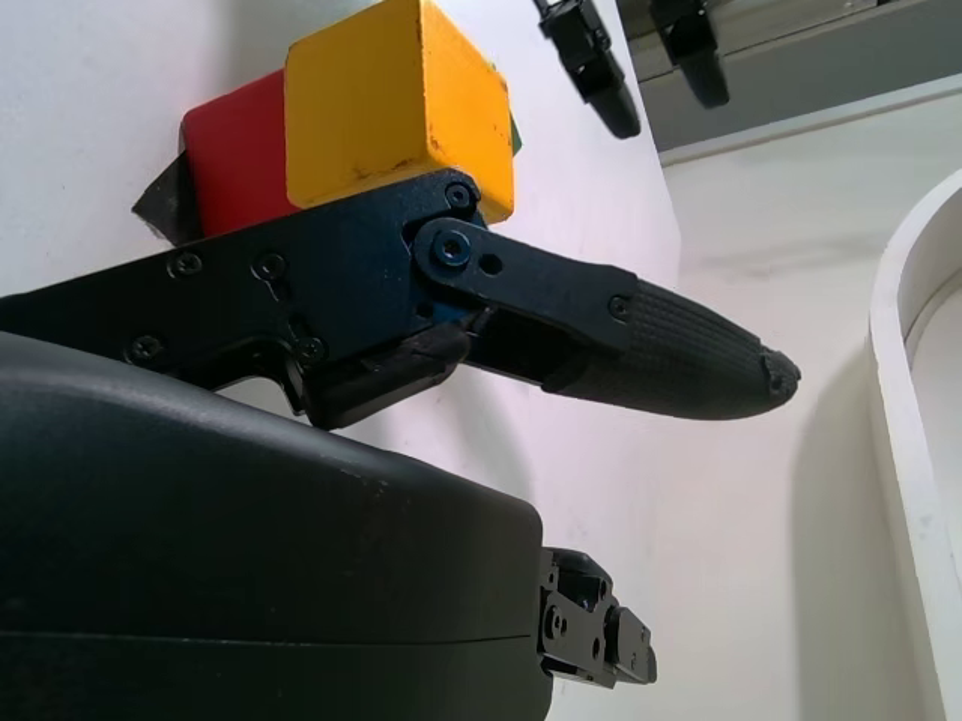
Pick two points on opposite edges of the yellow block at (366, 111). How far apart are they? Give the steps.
Real span ≈ 6.5 cm
Edges: (286, 111), (508, 111)
Apparent span = 508 − 286 = 222 px
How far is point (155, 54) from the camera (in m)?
0.183
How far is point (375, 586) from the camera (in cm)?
6.8
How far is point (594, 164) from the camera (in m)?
0.528
